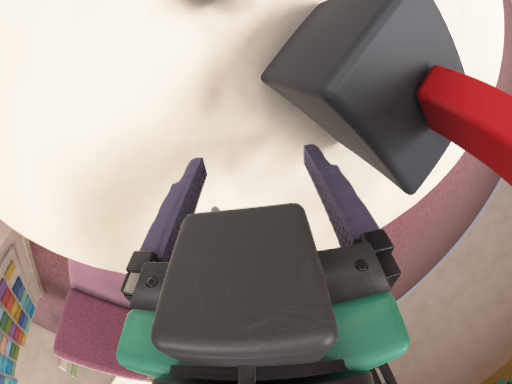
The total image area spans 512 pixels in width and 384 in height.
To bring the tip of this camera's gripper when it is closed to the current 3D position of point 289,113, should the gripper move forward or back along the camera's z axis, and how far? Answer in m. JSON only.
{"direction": "forward", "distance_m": 0.031}

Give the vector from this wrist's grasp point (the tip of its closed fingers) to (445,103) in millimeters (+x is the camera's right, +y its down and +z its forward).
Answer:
(92, -16, -103)

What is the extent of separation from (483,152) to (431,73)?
5.0 cm

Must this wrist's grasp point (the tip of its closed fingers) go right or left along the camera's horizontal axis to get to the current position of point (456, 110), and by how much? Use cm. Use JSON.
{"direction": "right", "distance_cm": 9.4}

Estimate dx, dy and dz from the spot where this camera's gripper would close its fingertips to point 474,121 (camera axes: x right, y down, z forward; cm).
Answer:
(9.7, -0.5, -11.5)

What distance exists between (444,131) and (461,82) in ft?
0.106

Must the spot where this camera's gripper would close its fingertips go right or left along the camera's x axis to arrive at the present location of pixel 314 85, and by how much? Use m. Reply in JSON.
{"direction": "right", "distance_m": 0.028}

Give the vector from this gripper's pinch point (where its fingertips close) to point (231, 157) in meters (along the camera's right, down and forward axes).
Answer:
(-0.023, -0.009, 0.045)

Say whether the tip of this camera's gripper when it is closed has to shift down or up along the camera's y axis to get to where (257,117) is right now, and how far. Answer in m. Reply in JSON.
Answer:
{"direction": "up", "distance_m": 0.046}

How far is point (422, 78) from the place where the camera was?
3.07 inches

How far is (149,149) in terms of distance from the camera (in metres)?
0.186

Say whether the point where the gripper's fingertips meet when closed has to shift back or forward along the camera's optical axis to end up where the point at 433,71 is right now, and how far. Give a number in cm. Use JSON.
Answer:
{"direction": "back", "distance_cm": 9.7}

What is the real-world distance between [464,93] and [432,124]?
0.034m

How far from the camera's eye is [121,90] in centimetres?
14.8

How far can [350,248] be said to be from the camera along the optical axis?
62 millimetres

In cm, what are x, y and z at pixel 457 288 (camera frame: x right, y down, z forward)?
(460.2, 220.4, 280.5)

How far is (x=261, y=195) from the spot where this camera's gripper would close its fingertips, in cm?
8.5

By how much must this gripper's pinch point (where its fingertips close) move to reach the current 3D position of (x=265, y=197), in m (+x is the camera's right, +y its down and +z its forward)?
(0.013, 0.033, 0.081)

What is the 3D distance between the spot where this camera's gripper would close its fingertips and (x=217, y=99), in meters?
0.068

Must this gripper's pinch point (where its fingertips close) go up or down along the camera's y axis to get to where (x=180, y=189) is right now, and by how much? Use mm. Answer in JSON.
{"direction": "down", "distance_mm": 24}
